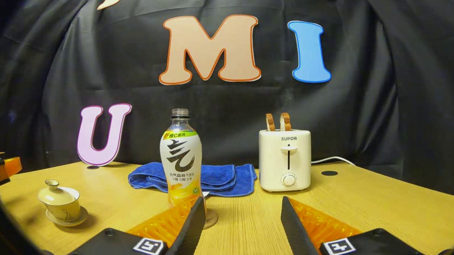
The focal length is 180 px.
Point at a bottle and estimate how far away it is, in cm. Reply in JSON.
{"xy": [181, 145], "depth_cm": 21.7}
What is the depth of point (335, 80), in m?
0.59
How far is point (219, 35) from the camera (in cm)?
57.6
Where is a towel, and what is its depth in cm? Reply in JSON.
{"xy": [225, 180], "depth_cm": 40.2}
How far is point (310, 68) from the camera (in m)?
0.59
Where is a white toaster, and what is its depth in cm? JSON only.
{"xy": [285, 145], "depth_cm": 37.5}
